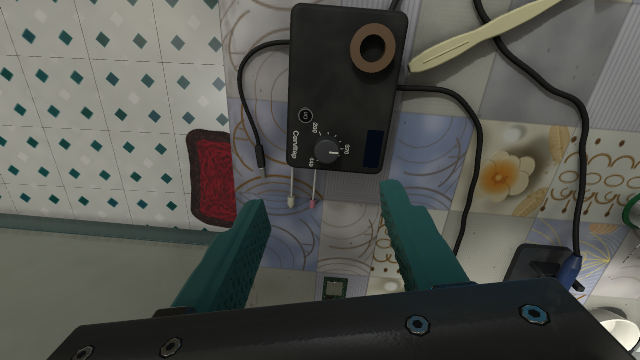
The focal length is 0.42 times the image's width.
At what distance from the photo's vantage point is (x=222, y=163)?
1067mm

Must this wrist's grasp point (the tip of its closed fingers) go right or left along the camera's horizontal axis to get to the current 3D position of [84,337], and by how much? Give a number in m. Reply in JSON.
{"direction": "left", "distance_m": 0.056}

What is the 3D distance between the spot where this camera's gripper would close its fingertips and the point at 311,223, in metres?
0.174

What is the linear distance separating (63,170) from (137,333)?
142.4 centimetres

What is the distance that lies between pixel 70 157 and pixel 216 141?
583 millimetres

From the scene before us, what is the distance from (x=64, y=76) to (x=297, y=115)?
45.71 inches

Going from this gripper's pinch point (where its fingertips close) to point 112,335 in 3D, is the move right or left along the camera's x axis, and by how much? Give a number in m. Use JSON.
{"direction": "left", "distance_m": 0.049}

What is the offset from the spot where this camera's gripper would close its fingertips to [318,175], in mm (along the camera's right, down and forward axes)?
(-3, -19, 146)

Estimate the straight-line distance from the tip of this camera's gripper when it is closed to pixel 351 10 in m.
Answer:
0.149

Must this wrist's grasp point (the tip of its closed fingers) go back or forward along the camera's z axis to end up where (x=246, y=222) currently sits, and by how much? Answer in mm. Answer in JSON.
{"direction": "back", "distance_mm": 22}

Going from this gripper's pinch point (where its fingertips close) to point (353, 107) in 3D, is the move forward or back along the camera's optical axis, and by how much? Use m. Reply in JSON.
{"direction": "forward", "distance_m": 0.081}

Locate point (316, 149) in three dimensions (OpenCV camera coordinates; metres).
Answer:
(-0.003, -0.025, 0.235)

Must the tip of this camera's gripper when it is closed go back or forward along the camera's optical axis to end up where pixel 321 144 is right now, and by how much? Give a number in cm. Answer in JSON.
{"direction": "forward", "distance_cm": 8.1}

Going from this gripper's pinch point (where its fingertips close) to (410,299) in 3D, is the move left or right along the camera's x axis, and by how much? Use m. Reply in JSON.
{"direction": "right", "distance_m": 0.017}

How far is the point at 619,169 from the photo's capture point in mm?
283

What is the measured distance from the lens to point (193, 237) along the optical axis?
3.778ft

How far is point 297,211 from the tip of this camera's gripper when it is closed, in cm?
16.8

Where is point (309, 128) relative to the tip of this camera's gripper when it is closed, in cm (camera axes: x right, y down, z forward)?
(-1.1, -5.8, 9.0)

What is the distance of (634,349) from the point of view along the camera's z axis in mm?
365

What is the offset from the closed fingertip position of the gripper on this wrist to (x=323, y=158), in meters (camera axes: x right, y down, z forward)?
(0.001, -0.032, 0.086)
